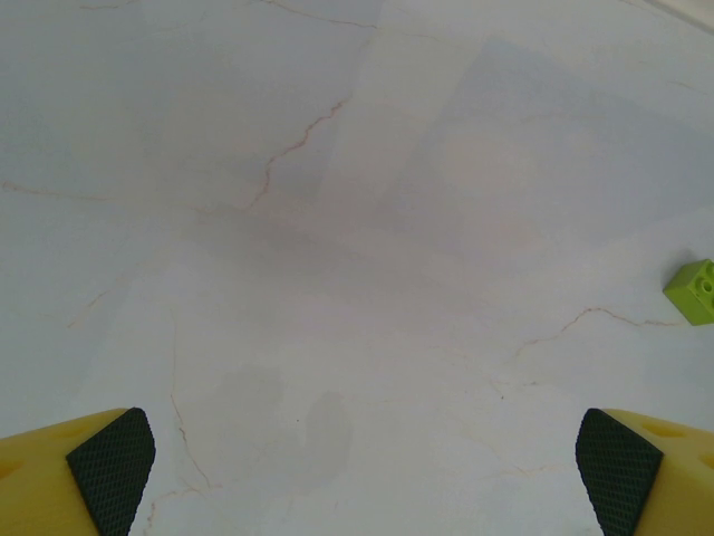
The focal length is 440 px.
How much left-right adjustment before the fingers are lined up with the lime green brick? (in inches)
That's 8.5 in right.
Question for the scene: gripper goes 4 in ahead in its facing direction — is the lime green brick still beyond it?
yes
